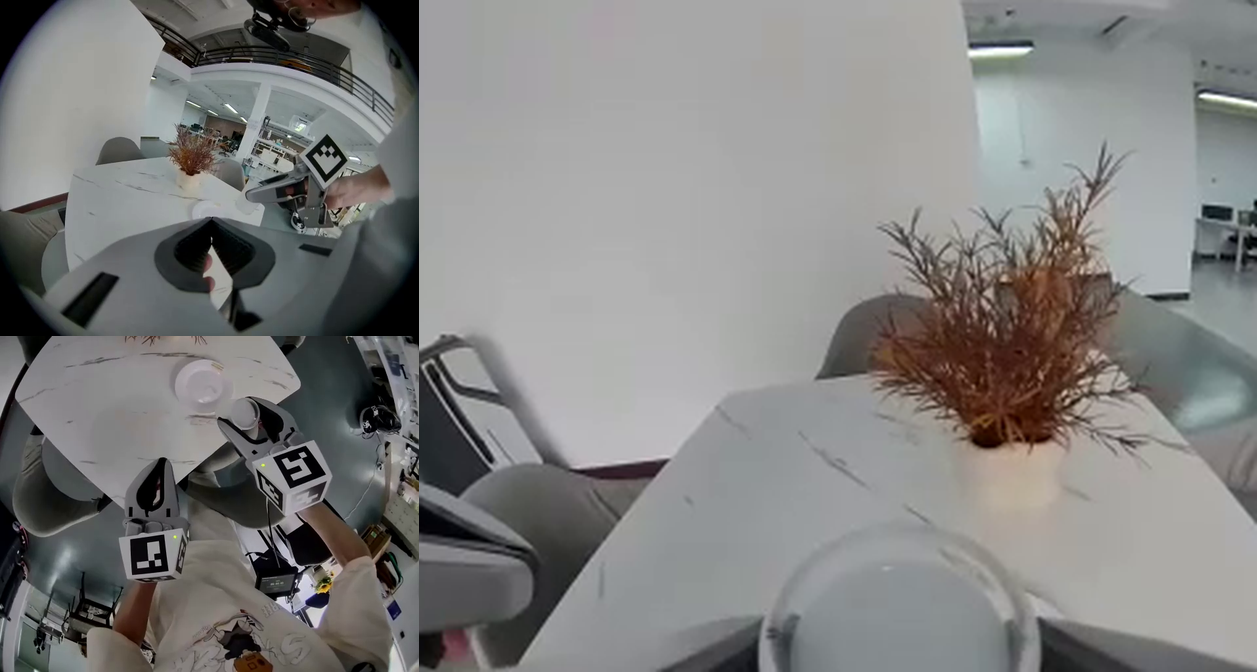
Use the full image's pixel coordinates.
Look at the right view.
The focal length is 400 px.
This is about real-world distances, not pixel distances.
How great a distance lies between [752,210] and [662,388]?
2.915 ft

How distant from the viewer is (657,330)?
1.68 meters

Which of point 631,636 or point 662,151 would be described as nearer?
point 631,636

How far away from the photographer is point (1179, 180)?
3225mm

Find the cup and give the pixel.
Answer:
[903,659]

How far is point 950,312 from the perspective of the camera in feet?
0.93

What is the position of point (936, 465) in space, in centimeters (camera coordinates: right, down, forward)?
(10.9, 14.1, 41.4)

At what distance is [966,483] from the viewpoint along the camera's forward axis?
1.114 ft

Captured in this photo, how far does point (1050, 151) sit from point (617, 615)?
4.45 metres

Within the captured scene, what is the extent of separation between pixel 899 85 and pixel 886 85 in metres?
0.04

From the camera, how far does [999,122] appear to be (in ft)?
11.76

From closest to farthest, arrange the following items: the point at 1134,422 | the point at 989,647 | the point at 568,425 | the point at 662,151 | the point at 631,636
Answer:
the point at 989,647 → the point at 631,636 → the point at 1134,422 → the point at 662,151 → the point at 568,425

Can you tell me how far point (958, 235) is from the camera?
4.534 feet

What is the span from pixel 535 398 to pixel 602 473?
535 millimetres

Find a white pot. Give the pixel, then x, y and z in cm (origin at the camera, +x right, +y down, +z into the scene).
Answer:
(1013,475), at (14.7, 11.3, 29.8)

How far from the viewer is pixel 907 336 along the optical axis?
0.980 feet

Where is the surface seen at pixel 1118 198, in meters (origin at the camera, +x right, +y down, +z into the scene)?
(2.700, -1.503, 3.454)

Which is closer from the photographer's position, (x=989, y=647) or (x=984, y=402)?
(x=989, y=647)

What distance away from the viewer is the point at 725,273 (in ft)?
5.08
